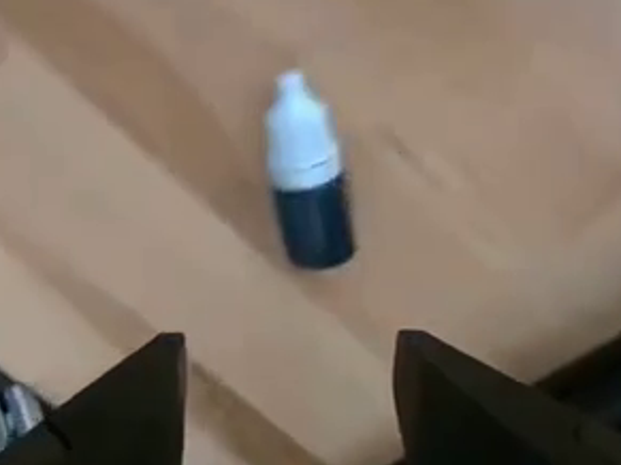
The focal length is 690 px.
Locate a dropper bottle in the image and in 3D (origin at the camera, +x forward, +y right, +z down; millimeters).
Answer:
(306, 180), at (169, -1, -13)

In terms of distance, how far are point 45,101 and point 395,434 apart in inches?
5.87

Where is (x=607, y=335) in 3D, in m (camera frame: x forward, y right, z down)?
(0.205, 0.083, 0.029)

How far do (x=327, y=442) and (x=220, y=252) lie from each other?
0.080 m

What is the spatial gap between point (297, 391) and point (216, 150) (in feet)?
0.281

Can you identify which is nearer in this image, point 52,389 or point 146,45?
point 146,45

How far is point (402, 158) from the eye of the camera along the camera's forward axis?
181mm

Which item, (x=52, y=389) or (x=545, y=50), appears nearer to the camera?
(x=545, y=50)

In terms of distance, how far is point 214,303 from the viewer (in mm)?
206

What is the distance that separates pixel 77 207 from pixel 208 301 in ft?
0.154

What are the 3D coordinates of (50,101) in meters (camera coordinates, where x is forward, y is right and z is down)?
(0.175, -0.067, -0.034)

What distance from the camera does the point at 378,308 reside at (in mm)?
204

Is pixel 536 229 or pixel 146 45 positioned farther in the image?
pixel 536 229

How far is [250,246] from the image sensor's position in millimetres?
195

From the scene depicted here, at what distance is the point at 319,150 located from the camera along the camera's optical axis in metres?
0.169

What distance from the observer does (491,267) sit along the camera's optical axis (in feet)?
0.643

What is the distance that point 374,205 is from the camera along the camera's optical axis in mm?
188

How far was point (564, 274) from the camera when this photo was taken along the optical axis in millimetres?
196
